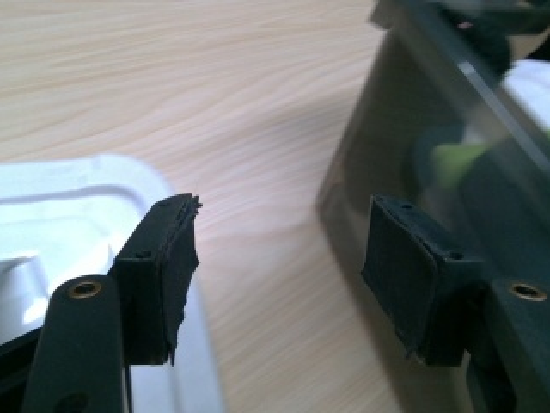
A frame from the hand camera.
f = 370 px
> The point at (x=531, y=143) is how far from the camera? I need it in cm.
9.8 cm
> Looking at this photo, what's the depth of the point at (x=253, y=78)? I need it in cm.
29.0 cm
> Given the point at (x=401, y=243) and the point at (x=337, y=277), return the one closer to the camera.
The point at (x=401, y=243)
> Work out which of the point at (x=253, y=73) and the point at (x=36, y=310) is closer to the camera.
The point at (x=36, y=310)
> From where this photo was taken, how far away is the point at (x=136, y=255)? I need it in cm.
7.4 cm
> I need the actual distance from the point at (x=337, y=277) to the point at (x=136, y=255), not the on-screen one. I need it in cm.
15.2 cm
